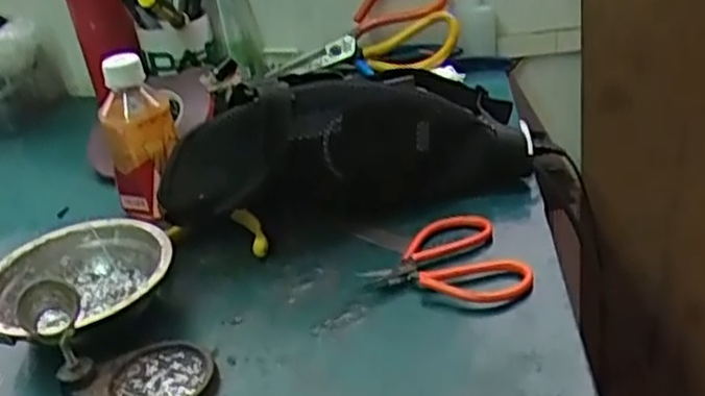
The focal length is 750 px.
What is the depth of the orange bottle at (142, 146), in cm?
61.6
